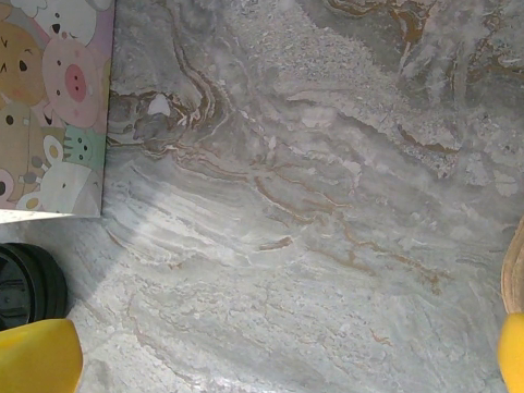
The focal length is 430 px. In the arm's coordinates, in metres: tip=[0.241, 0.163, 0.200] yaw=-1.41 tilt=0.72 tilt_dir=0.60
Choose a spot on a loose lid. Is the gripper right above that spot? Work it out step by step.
Loose lid: pixel (3, 291)
Spot straight below the gripper: (394, 287)
Gap right in the picture ≈ -0.304 m
Gap up in the picture ≈ -0.001 m
Picture right, in the arm's axes = (cos(yaw), sin(yaw)) = (cos(-1.41), sin(-1.41)) = (0.160, -0.987)
Picture up, in the arm's axes = (-sin(yaw), cos(yaw)) = (0.987, 0.160)
Move = gap right × picture right + gap up × picture up = -0.304 × (0.160, -0.987) + (-0.001) × (0.987, 0.160) = (-0.050, 0.300) m
Target = tip + move = (0.241, 0.163) + (-0.050, 0.300) = (0.191, 0.463) m
Distance to move = √((-0.050)² + 0.300²) = 0.304 m
Lined up (within 0.02 m)? 0.304 ≥ 0.02, so no
